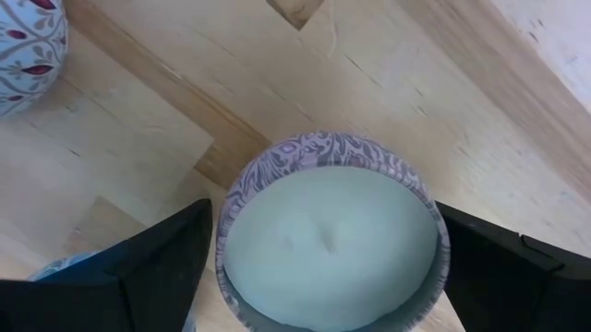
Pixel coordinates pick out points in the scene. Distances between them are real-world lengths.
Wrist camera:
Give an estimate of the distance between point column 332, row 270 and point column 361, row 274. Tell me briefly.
Approximately 0.8 cm.
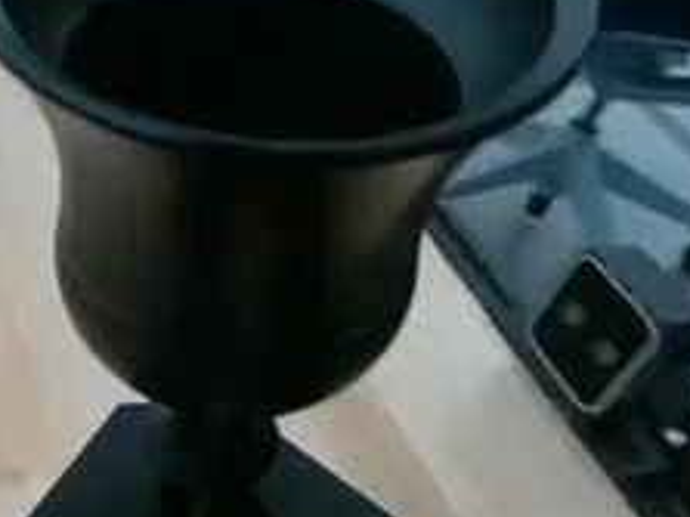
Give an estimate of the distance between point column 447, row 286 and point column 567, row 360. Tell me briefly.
Approximately 6.3 cm.
